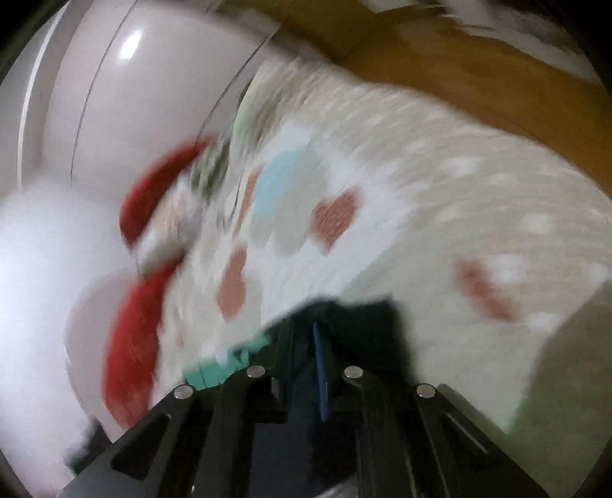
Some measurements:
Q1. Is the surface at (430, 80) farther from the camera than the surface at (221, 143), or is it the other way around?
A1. the surface at (221, 143)

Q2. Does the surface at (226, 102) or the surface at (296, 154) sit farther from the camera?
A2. the surface at (226, 102)

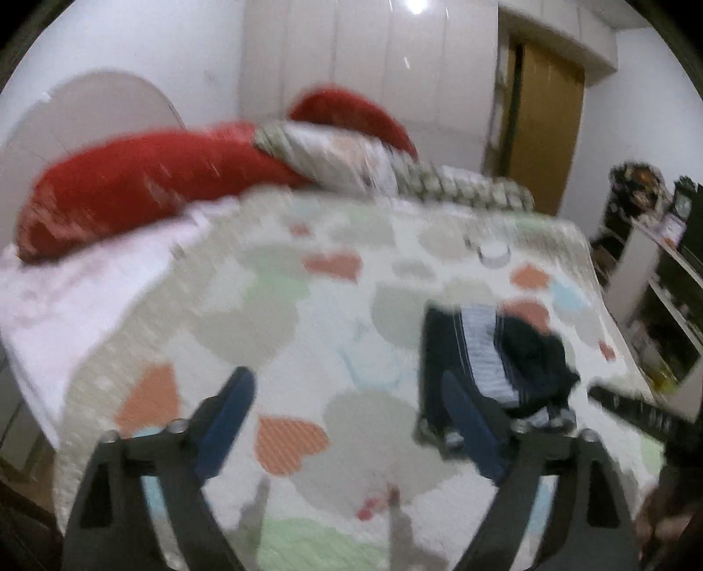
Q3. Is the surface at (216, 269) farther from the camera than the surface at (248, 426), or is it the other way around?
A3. the surface at (216, 269)

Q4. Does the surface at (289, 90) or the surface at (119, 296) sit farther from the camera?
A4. the surface at (289, 90)

